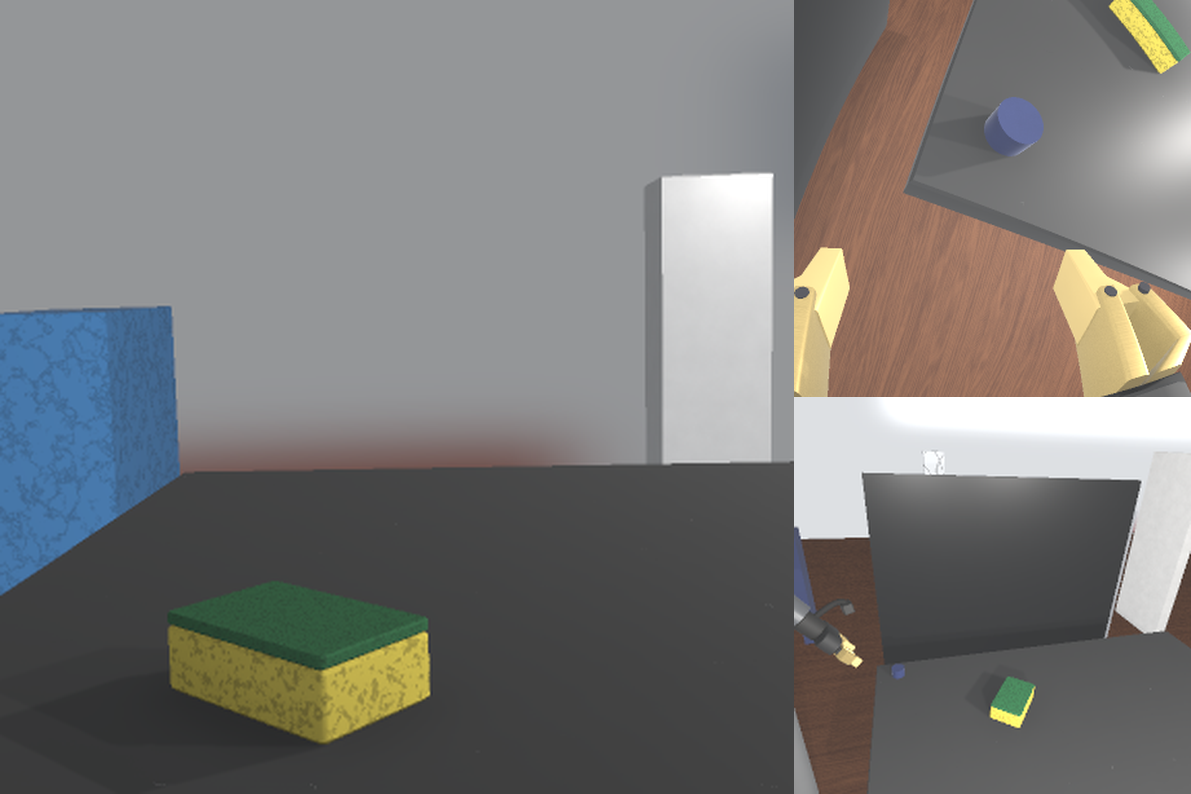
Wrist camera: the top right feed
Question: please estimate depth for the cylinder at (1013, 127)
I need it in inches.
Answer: 7 in

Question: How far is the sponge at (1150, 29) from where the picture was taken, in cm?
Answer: 28 cm

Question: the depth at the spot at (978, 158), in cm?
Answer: 18 cm

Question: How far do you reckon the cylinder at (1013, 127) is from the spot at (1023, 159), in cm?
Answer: 3 cm

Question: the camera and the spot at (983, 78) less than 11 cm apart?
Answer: No

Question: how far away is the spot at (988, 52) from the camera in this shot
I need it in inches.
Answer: 8 in

